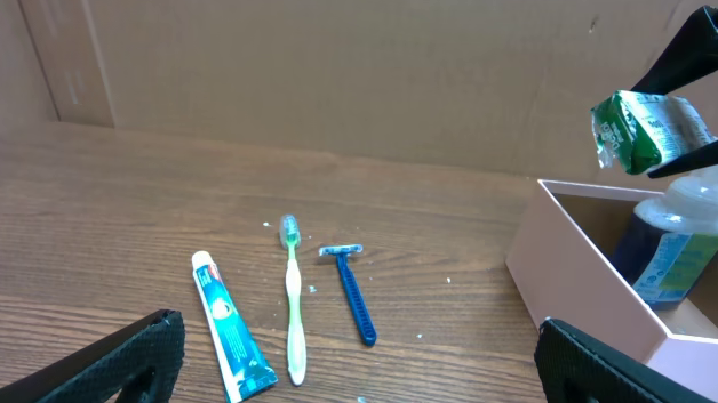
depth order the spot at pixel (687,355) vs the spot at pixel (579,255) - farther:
spot at pixel (579,255)
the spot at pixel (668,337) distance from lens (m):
0.195
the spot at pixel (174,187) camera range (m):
0.475
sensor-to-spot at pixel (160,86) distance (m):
0.582
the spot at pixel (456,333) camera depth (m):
0.314
